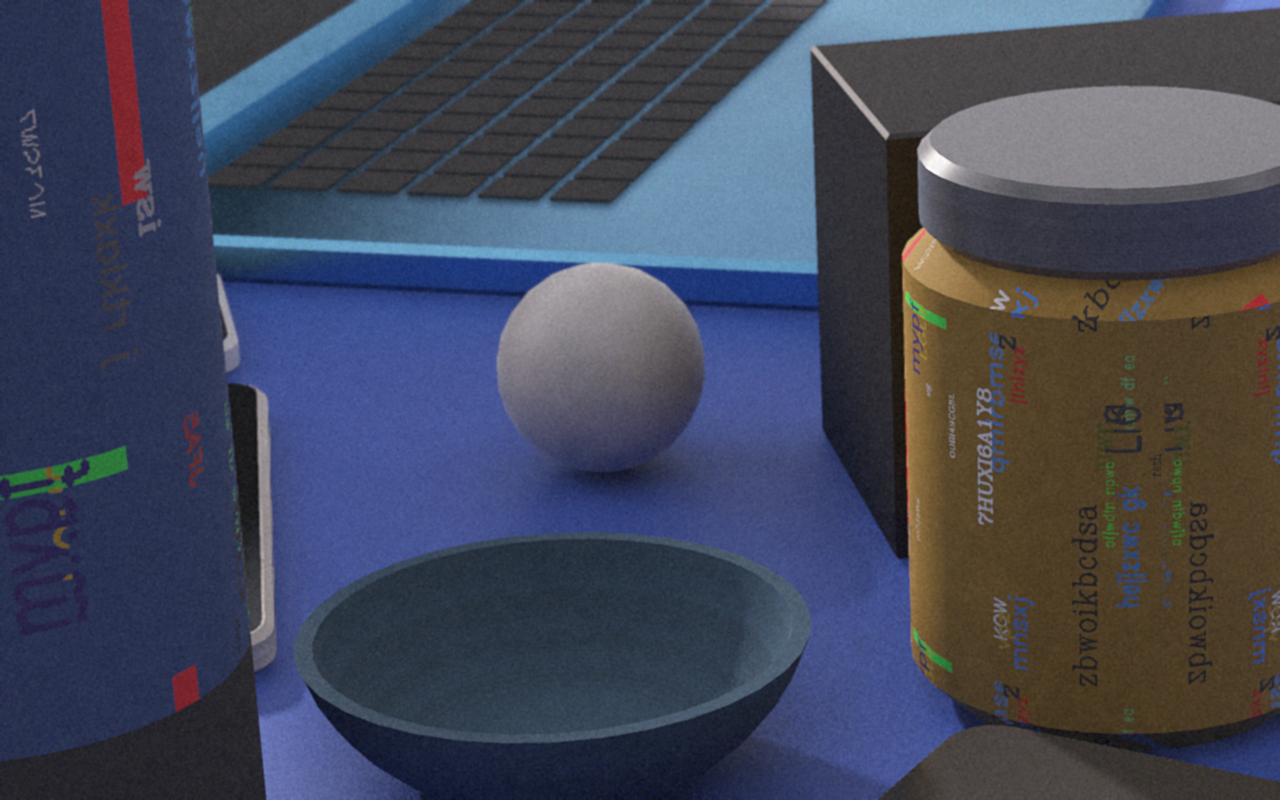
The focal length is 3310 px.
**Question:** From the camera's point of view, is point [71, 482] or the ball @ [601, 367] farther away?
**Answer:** Given the ball @ [601, 367] and point [71, 482], the farther one from the lens is the ball @ [601, 367].

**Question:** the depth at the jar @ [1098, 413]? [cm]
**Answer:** In this image, the depth of the jar @ [1098, 413] is roughly 52.0 cm.

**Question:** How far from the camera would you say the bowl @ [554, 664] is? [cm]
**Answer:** The distance between the camera and the bowl @ [554, 664] comes out to 57.4 cm.

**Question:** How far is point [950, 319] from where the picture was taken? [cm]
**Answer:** Measured from the camera, point [950, 319] is 53.1 cm away.

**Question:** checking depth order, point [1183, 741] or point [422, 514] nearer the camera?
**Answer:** Depth-wise, of point [1183, 741] and point [422, 514], the nearer is point [1183, 741].

